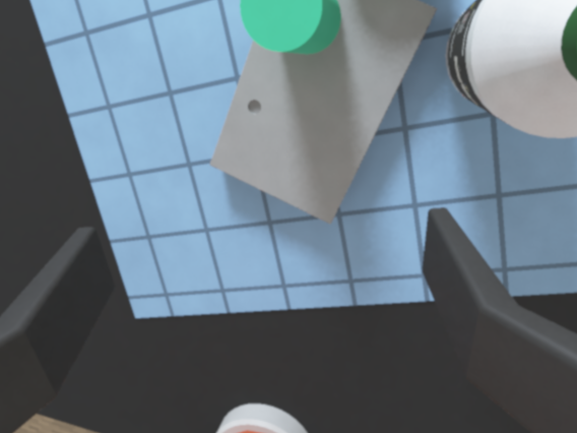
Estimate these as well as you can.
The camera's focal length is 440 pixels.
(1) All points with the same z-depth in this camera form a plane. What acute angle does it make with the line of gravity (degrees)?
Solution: 66°
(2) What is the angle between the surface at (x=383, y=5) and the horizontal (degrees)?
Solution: 0°
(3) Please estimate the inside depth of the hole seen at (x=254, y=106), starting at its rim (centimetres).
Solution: 0.3 centimeters
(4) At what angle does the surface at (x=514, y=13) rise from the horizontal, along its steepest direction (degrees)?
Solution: 58°
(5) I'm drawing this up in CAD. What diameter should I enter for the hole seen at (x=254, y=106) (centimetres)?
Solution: 0.9 centimeters
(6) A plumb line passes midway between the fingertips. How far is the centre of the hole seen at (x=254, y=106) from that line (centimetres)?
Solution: 6.8 centimeters
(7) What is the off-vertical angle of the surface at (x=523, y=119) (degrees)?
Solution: 32°
